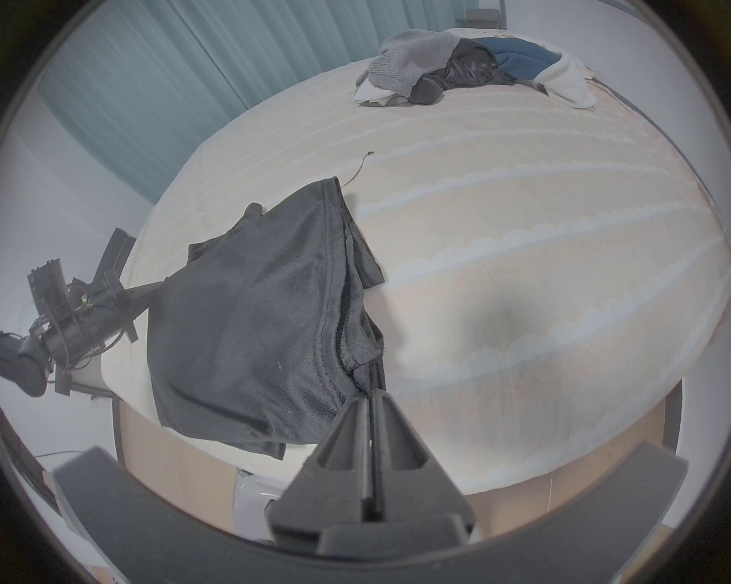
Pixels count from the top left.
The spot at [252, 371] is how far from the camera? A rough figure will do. 13 cm.
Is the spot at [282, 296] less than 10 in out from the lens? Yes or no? Yes.
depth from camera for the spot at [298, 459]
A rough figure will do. 11 cm.
